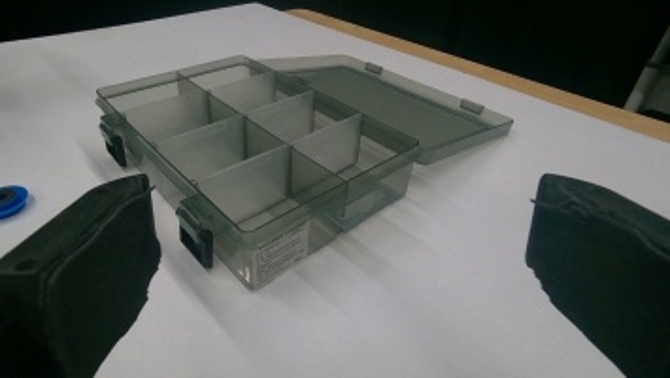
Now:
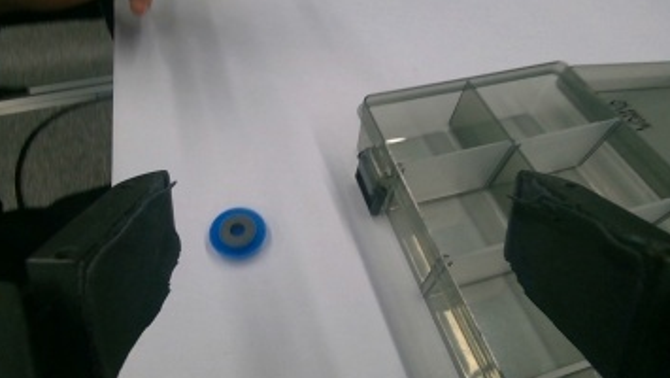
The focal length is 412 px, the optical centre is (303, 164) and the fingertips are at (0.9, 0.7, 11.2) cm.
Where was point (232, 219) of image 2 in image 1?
out of view
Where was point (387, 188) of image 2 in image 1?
[120, 134]
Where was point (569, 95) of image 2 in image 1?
[262, 77]
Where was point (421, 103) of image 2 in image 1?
[149, 92]
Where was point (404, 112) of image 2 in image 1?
[137, 99]
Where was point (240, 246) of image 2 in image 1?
[2, 207]
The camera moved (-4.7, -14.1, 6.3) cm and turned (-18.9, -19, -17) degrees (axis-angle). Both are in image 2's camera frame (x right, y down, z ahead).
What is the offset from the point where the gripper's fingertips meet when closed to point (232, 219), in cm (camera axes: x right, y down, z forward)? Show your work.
Match in image 1: out of view, so can't triangulate
Depth: about 21.4 cm
Right of the camera = (x - centre x) * depth / focal length = (232 - 303) * 21.4 / 412 = -3.7 cm
Down from the camera = (y - centre y) * depth / focal length = (219 - 164) * 21.4 / 412 = 2.9 cm
From the fingertips = (right, down, depth) - fingertips = (-3.7, 2.9, 21.4) - (0.9, 0.7, 11.2) = (-4.6, 2.2, 10.2) cm
Would the fingertips close on that exact spot? no
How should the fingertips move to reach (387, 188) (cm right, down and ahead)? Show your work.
Match in image 1: (120, 134)
Lens distortion: small
Without the rotation = (120, 134) rotated by (18.9, 19, 17) degrees = (294, -37)
Disparity in y = -37 - 188 = -225 px
Pixels from centre = -37 - 164 = -201 px
Depth = (focal length * move down - pixels from centre * move ahead) / disparity = (412 * (-14.1) - (-201) * 6.3) / (-225) = (-5809.2 - (-1266.3)) / (-225) = -4542.9 / (-225) = 20.2 cm
Right of the camera = (x - centre x) * depth / focal length = (387 - 303) * 20.2 / 412 = 4.1 cm
Down from the camera = (y - centre y) * depth / focal length = (188 - 164) * 20.2 / 412 = 1.2 cm
From the fingertips = (right, down, depth) - fingertips = (4.1, 1.2, 20.2) - (0.9, 0.7, 11.2) = (3.2, 0.5, 9.0) cm
Would the fingertips close on that exact spot? no
